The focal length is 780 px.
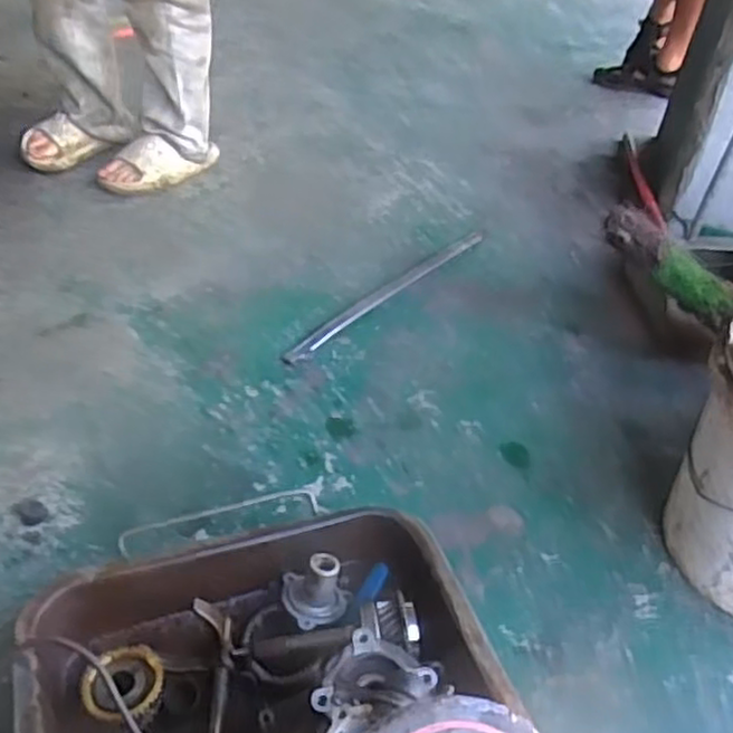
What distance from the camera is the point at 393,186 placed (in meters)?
1.67

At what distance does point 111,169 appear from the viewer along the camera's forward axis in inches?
61.67

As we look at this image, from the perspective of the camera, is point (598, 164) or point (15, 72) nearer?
point (598, 164)

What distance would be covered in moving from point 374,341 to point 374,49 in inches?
52.52

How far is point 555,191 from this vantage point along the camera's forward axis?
170.2cm

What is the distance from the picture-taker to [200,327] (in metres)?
1.27

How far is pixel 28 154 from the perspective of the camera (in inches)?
61.27

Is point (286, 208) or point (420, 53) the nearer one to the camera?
point (286, 208)

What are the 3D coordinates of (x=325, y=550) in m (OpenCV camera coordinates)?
(-0.046, 0.207, 0.877)

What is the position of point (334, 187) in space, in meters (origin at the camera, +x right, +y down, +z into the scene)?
(-0.067, -0.378, 1.642)

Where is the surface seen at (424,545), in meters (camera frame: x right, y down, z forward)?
(0.063, 0.197, 0.856)

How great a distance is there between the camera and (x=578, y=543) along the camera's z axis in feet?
3.34

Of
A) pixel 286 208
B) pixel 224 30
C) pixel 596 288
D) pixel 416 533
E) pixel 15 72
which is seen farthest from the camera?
pixel 224 30

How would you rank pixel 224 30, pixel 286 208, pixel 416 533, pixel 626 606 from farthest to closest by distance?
pixel 224 30, pixel 286 208, pixel 626 606, pixel 416 533

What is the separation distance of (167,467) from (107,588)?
0.843 feet

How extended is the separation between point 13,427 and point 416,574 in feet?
2.01

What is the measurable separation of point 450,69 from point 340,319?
4.167 feet

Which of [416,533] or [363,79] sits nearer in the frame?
[416,533]

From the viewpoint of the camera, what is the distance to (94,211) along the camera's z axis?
5.004 feet

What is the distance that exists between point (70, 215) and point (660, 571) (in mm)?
1216

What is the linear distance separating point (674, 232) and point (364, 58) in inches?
42.60

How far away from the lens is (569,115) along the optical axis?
2.04m

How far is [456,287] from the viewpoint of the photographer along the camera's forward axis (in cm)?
141.9
